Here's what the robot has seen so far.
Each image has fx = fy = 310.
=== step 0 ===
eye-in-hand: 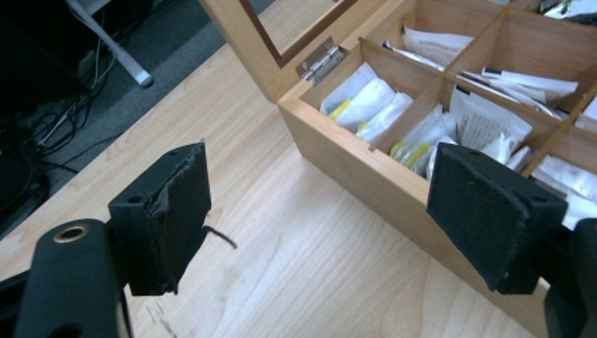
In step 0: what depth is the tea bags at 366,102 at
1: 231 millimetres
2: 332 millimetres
1
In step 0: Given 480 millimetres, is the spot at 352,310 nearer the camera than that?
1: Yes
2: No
1
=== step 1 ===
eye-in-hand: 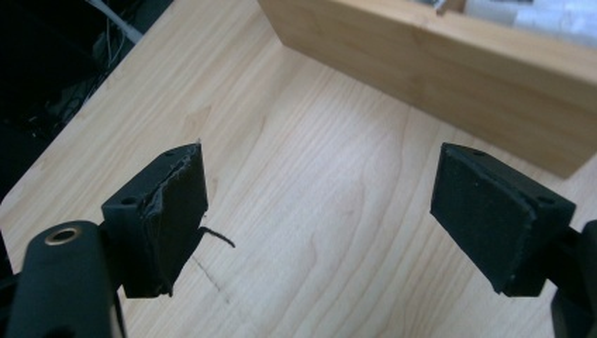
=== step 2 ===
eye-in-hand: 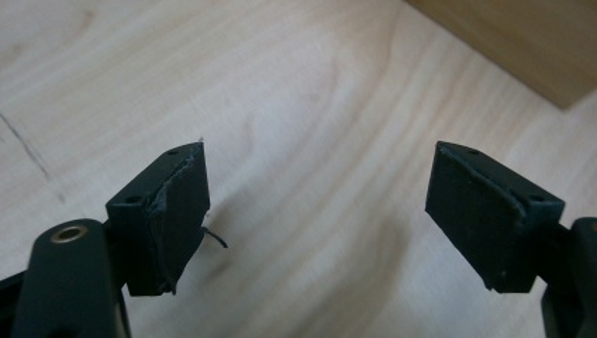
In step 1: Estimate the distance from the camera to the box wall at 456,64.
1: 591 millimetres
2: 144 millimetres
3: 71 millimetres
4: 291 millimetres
2
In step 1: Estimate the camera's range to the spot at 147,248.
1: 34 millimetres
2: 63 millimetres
2
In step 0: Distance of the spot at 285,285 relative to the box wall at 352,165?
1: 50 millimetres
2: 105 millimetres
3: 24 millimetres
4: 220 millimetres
2
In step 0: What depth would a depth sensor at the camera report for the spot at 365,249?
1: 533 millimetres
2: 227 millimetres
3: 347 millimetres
2
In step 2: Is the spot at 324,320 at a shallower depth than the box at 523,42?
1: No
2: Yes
2
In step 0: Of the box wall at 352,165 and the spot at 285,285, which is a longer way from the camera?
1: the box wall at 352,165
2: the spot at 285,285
2
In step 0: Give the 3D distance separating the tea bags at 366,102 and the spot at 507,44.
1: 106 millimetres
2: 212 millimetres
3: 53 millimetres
1
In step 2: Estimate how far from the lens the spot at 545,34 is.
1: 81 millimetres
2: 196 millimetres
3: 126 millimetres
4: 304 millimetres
3
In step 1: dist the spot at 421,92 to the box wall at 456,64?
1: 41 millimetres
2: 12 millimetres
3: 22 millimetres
1
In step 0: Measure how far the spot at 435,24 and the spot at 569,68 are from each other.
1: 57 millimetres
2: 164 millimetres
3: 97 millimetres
3
